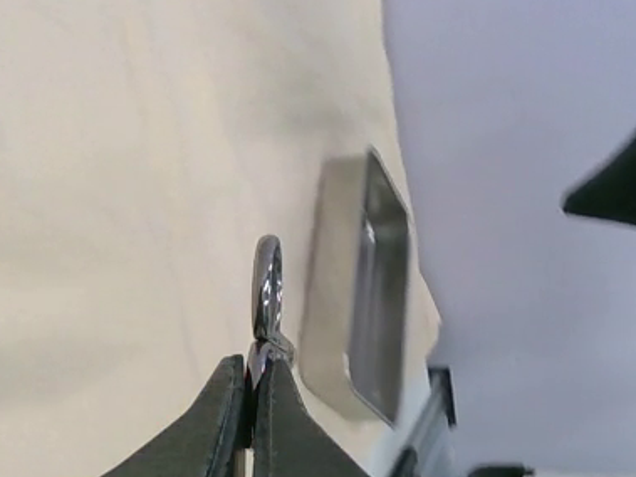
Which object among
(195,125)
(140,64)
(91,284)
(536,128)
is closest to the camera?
(91,284)

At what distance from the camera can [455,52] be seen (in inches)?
34.74

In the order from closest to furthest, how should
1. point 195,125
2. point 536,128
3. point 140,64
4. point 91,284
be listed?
point 91,284, point 140,64, point 195,125, point 536,128

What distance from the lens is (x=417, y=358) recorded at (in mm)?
850

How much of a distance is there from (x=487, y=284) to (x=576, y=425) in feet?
0.791

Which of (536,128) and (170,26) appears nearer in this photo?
(170,26)

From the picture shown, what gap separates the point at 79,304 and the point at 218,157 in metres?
0.169

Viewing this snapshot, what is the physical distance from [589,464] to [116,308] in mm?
839

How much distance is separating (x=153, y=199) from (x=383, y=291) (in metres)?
0.382

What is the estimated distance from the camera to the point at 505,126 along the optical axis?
881mm

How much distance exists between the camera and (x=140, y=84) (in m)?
0.377

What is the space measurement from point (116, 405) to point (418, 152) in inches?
26.75

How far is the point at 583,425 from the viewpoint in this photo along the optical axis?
3.071 ft

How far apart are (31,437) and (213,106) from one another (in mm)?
254

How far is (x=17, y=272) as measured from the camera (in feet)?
0.915

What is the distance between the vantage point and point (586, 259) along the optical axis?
34.82 inches

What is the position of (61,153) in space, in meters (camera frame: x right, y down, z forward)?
(-0.122, -0.040, 0.312)

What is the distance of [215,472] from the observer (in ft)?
0.263

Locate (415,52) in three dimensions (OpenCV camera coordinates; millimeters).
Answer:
(127, -243, 901)

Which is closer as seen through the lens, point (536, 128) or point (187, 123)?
point (187, 123)

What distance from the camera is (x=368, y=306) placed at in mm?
686

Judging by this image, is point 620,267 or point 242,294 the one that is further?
point 620,267

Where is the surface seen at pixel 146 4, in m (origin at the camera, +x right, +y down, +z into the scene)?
(-0.100, -0.137, 0.393)
